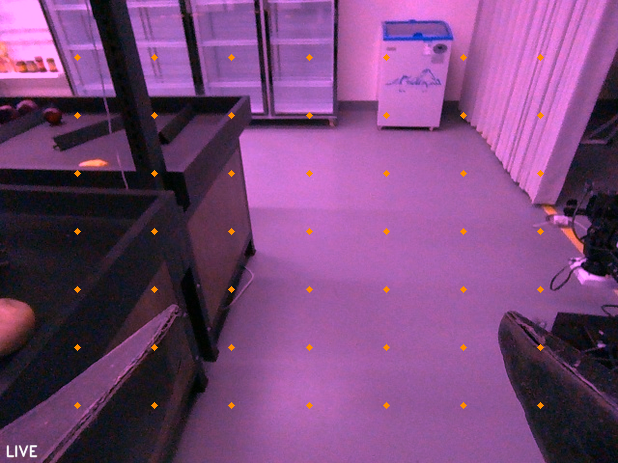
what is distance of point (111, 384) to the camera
7.1 cm.

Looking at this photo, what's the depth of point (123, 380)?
7.3 cm.

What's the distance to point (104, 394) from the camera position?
6.9 cm.

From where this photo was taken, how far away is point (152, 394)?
8.4 cm.

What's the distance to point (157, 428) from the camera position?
8.9 cm.

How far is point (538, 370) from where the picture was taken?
8.4 cm.

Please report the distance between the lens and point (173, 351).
9.3 cm.

